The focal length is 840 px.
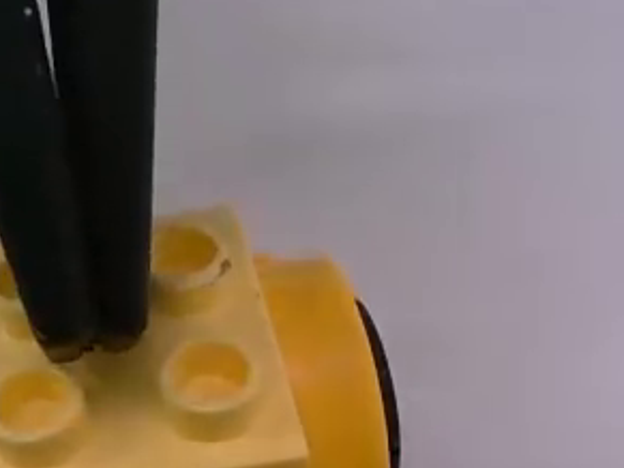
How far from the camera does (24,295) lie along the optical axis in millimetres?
68

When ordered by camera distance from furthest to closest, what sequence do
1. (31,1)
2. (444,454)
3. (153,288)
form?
(444,454) > (153,288) > (31,1)

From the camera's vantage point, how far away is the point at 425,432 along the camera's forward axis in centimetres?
12.3

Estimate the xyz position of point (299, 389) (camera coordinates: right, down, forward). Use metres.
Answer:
(-0.001, 0.017, 0.091)

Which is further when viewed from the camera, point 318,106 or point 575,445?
point 318,106

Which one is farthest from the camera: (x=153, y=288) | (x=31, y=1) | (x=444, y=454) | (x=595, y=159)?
(x=595, y=159)

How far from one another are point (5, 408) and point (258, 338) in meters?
0.026

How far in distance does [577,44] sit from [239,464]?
15.1 centimetres

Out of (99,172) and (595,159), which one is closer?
(99,172)

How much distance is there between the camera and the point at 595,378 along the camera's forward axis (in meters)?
0.132

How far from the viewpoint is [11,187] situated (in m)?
0.065

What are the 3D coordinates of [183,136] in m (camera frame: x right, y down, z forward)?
(-0.027, -0.020, 0.173)

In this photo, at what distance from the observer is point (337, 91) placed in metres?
0.185

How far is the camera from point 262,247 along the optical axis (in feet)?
0.493

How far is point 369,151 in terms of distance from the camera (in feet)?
0.558

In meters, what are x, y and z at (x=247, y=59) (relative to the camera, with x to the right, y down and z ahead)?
(-0.015, -0.039, 0.194)

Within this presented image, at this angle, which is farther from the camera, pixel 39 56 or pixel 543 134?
pixel 543 134

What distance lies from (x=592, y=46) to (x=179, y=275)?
13.9 centimetres

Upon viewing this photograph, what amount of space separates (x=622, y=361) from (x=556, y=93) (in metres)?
0.069

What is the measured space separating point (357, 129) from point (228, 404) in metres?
0.108

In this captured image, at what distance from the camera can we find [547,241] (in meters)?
0.153

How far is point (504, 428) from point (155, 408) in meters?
0.064

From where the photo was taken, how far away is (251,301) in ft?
0.284
